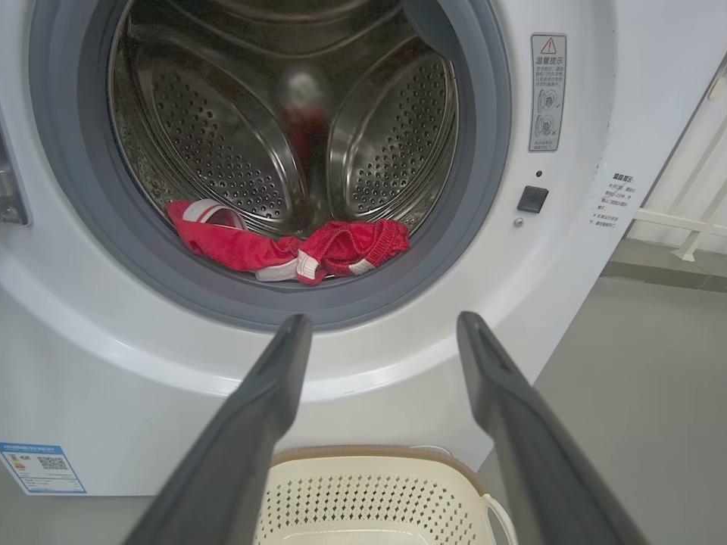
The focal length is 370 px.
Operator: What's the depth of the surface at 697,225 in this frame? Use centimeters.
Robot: 146.3 centimeters
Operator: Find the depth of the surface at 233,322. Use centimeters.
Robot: 36.3 centimeters
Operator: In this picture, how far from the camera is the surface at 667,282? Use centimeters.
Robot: 144.2 centimeters
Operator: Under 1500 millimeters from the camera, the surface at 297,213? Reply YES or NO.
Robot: YES
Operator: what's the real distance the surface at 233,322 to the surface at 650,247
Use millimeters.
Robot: 1884 millimeters
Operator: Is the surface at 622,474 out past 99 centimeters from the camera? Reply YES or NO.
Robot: NO
